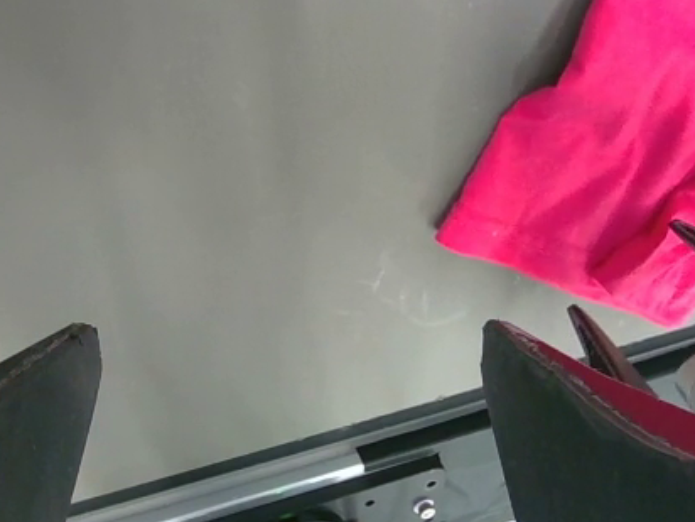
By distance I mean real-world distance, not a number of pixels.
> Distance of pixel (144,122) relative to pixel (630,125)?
7.9 in.
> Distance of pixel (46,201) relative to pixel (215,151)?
2.5 in.
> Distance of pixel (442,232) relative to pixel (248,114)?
4.1 in.
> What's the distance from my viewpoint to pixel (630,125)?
11.4 in.
